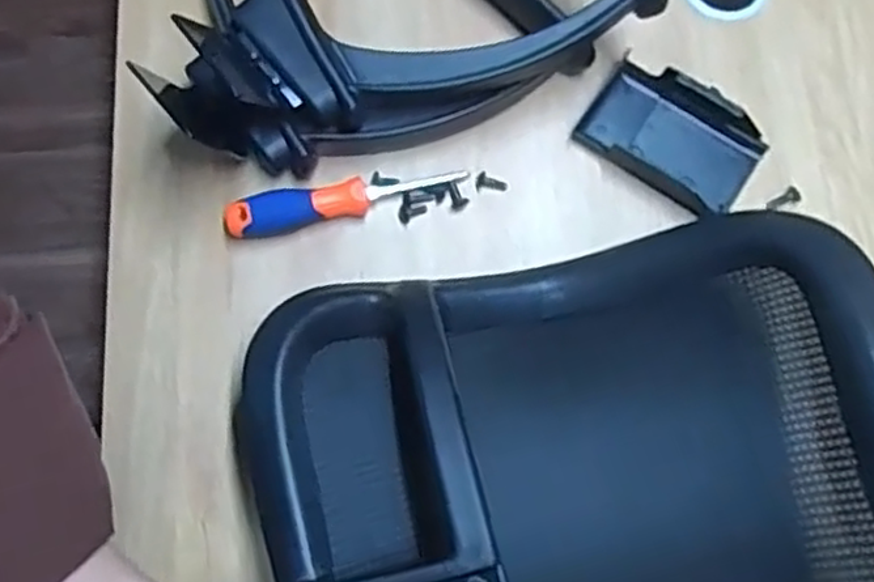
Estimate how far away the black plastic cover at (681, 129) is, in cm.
63.2
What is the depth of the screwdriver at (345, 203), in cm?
63.0
